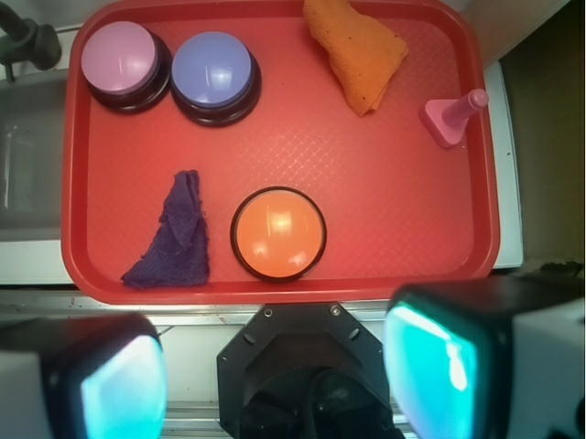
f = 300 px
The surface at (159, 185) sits 0.284 m from the camera.
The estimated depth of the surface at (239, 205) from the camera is 0.283 m.
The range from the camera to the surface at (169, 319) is 0.277 m.
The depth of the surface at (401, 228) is 0.283 m.
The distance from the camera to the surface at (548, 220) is 0.262 m.
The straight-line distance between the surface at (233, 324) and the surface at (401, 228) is 0.181 m.
